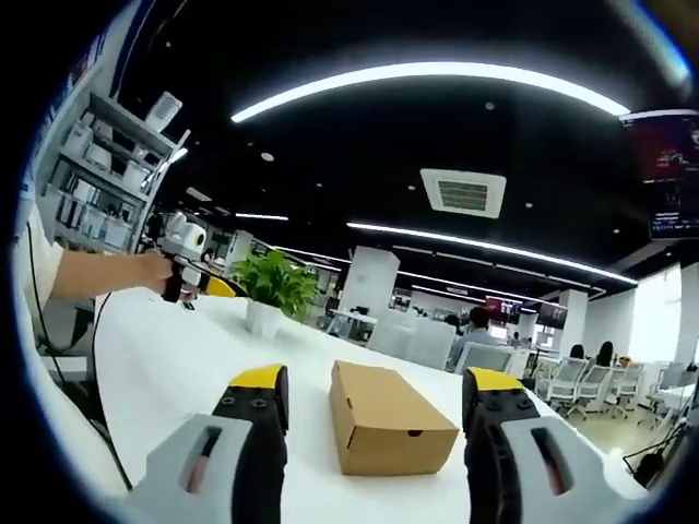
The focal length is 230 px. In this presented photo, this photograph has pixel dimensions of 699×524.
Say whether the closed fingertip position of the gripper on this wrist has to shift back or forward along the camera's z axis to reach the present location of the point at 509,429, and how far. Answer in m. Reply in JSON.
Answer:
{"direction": "back", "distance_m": 0.079}

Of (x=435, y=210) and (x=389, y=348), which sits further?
(x=435, y=210)

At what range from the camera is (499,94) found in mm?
1267

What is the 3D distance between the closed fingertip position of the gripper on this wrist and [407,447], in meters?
0.22

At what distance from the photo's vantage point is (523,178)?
6.691ft

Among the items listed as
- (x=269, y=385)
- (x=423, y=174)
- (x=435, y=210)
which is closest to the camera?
(x=269, y=385)

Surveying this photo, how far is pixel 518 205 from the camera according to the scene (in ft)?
8.25

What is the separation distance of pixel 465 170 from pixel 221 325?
8.108 feet

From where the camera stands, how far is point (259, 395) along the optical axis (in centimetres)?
7.6

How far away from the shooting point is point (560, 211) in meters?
2.19

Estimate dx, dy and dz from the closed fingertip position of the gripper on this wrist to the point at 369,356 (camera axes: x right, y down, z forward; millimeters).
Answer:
(0, 376, 914)

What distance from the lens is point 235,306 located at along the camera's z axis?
1.19 m

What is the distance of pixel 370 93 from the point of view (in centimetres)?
167.7

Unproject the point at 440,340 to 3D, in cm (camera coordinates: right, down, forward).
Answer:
(40.1, 40.5, 117.1)

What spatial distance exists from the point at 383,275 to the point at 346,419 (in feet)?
15.50

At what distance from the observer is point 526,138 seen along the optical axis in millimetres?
1543

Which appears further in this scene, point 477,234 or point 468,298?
point 468,298

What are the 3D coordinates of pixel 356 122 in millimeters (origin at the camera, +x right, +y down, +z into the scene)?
(-114, -1515, 2088)

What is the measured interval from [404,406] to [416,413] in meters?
0.03

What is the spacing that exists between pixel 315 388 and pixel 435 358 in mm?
819

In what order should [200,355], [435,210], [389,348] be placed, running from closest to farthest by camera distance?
[200,355] → [389,348] → [435,210]

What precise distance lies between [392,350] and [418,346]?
5.78 inches

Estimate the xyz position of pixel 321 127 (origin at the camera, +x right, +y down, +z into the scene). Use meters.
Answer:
(-0.523, -1.590, 2.245)

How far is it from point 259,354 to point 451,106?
2.23m

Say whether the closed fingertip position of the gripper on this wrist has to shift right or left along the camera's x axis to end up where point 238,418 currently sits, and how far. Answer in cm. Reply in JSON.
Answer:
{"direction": "left", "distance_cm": 5.7}

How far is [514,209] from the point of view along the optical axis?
8.541 feet

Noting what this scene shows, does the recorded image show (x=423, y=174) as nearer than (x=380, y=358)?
No
